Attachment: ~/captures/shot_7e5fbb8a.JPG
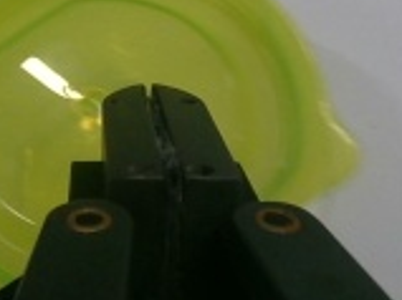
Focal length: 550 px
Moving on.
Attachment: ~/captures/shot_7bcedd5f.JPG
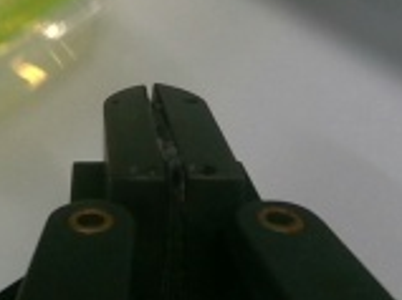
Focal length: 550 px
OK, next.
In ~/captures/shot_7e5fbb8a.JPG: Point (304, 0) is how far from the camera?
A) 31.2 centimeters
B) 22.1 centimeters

B

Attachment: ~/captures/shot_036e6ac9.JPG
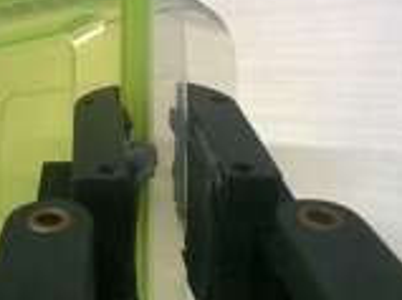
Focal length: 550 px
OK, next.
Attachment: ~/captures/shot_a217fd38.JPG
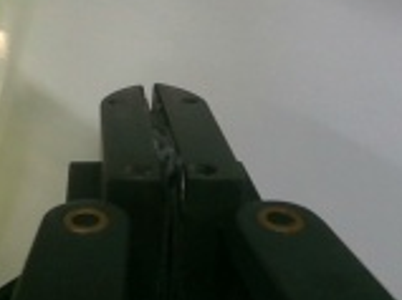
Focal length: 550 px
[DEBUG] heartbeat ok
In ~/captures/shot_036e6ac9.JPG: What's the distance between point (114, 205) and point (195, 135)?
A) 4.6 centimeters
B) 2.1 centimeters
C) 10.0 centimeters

B

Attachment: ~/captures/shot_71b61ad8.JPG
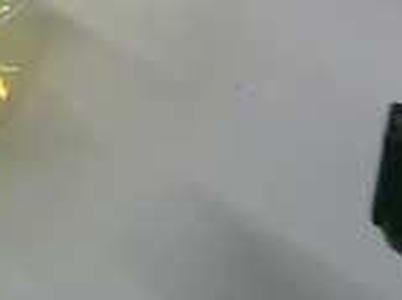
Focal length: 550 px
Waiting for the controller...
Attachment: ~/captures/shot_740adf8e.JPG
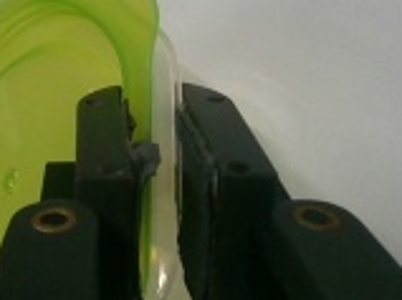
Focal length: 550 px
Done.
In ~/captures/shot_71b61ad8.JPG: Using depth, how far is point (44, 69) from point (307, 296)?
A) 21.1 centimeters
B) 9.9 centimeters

B

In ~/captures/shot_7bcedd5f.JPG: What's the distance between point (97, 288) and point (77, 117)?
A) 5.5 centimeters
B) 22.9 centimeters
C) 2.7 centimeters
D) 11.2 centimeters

D

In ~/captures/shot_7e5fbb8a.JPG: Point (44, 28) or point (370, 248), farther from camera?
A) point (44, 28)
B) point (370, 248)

B

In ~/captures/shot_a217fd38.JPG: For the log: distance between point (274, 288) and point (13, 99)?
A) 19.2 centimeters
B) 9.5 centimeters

B

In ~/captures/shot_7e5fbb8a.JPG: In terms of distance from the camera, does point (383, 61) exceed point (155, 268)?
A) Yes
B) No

A

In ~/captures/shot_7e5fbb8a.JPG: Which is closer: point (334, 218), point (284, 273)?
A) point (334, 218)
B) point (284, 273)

B

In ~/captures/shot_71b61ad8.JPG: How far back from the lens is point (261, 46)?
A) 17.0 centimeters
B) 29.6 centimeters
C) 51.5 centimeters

A

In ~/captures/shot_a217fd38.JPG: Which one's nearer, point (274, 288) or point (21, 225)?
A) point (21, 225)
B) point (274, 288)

B

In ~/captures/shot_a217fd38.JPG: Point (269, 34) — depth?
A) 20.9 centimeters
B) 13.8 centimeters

B

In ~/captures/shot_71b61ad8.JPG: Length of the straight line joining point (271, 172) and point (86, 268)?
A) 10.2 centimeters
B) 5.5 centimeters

B

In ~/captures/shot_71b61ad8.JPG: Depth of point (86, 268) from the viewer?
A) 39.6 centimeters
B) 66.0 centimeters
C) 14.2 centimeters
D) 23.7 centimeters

C

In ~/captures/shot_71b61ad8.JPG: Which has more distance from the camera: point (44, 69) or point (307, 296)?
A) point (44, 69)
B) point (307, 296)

A

